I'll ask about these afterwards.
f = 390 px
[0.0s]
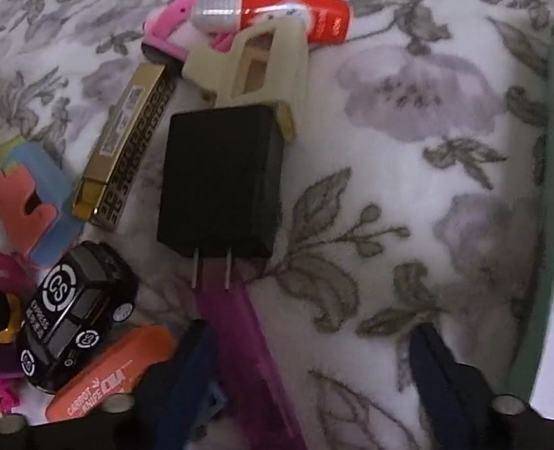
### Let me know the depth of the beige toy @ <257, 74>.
about 15.1 centimeters

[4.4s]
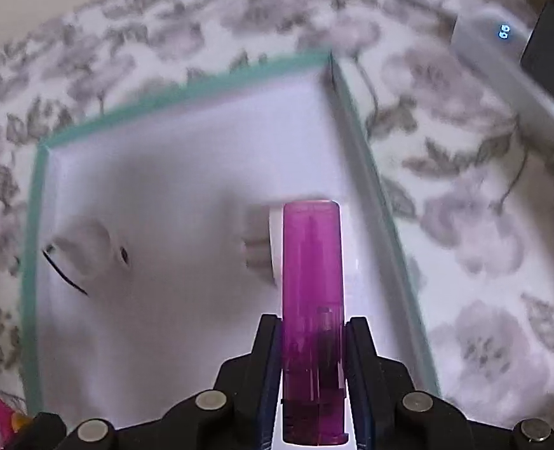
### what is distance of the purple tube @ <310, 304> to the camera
about 12.1 centimeters

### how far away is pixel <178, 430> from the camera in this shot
about 6.8 centimeters

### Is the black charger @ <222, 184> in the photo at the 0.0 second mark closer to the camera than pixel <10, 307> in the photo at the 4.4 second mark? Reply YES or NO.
YES

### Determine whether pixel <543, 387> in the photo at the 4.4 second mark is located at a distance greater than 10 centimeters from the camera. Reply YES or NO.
YES

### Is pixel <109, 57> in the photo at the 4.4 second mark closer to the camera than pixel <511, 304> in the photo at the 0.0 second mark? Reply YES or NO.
NO

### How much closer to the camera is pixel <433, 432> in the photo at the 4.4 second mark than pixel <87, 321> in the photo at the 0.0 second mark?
7.4 centimeters

